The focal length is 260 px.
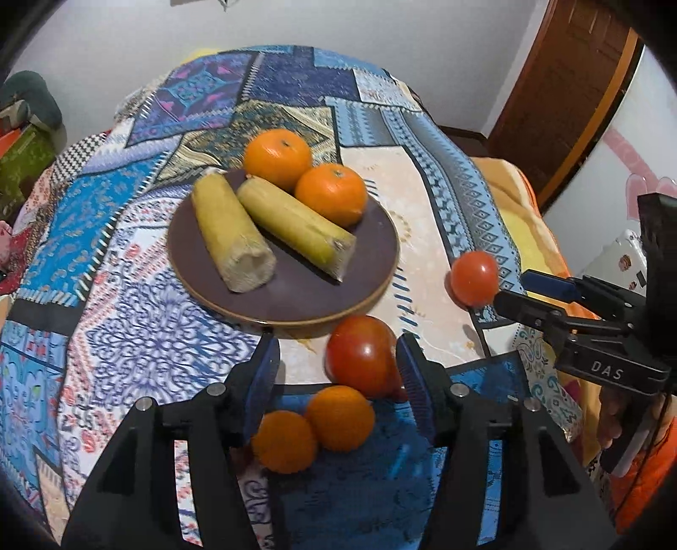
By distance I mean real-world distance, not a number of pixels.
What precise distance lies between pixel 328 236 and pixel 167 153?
0.965 ft

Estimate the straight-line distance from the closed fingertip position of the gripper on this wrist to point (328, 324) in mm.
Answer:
47

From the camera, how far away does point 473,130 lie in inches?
70.85

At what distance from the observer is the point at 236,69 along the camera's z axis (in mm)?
358

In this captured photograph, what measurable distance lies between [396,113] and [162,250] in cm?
42.1

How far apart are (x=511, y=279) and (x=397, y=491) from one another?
0.224m

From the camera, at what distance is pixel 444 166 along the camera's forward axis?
0.292 m

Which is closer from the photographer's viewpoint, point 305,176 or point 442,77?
point 305,176

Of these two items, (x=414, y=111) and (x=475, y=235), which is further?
(x=414, y=111)

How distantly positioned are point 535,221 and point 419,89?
1.602 metres

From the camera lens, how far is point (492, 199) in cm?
26.8

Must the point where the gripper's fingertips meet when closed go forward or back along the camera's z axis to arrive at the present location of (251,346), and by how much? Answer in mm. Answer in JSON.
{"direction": "forward", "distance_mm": 24}

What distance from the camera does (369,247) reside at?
0.721 ft

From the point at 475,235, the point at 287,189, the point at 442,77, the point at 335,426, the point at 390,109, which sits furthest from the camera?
the point at 442,77

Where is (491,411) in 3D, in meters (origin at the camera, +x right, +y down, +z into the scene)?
(0.047, 0.043, 0.062)

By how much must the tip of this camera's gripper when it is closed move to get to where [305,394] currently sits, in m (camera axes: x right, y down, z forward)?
(-0.020, 0.038, 0.012)

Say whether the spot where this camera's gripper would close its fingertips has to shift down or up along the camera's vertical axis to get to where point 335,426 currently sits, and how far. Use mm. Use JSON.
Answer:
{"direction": "down", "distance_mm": 40}

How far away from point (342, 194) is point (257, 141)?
0.316 feet

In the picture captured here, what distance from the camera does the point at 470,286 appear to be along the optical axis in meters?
0.192

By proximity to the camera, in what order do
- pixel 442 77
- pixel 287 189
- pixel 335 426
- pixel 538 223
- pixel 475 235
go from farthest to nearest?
pixel 442 77
pixel 538 223
pixel 475 235
pixel 287 189
pixel 335 426

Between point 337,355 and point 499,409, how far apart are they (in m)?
0.090

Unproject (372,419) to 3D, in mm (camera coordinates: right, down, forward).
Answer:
(17, 77, 121)

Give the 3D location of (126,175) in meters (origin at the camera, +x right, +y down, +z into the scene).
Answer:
(-0.313, -0.143, 0.265)

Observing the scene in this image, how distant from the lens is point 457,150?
319mm

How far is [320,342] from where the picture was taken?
0.167m

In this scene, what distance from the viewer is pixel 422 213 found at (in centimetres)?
26.4

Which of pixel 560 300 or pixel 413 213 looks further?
pixel 413 213
